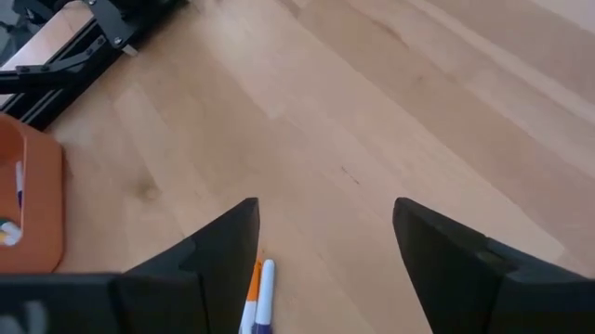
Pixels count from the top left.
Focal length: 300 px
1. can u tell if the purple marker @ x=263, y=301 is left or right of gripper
Hmm, left.
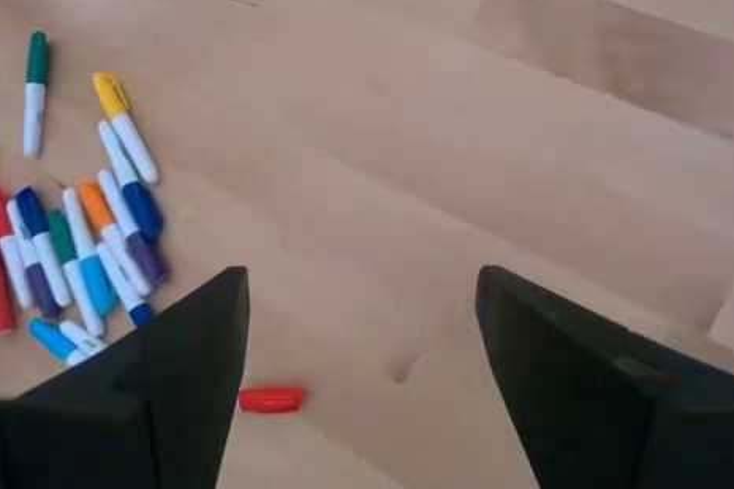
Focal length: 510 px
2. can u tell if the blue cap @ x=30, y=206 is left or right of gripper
Hmm, left.
